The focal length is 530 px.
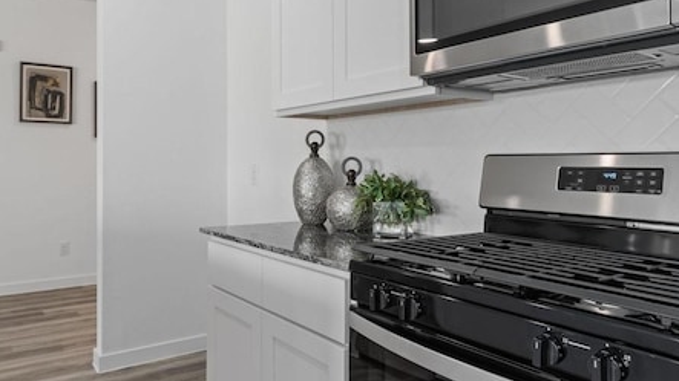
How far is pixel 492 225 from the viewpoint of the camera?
1.64 meters

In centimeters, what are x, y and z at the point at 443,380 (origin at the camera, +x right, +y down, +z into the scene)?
(21, 38, 110)

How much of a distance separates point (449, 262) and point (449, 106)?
31.4 inches

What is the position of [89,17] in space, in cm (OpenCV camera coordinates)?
(-233, -162, 475)

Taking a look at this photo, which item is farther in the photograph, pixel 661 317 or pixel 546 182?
pixel 546 182

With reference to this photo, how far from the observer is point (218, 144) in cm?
326

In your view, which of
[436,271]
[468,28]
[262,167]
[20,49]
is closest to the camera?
[436,271]

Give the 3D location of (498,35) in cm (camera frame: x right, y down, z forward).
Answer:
(39, -38, 131)

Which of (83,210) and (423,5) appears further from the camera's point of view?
(83,210)

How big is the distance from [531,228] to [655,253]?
318mm

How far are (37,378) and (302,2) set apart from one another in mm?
2363

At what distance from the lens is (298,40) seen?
2039mm

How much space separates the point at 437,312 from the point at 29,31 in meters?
4.72

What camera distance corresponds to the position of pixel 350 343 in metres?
1.40

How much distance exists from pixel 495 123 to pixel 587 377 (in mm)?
984

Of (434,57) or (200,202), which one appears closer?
(434,57)

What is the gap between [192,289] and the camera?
3201mm

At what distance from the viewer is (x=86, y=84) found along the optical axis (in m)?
4.79

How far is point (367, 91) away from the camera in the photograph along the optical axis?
173 centimetres

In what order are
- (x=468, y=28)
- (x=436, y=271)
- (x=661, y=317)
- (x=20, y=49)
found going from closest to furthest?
1. (x=661, y=317)
2. (x=436, y=271)
3. (x=468, y=28)
4. (x=20, y=49)

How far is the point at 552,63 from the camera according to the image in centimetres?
128

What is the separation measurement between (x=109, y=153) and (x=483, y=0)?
87.9 inches

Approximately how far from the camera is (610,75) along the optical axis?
1410 millimetres
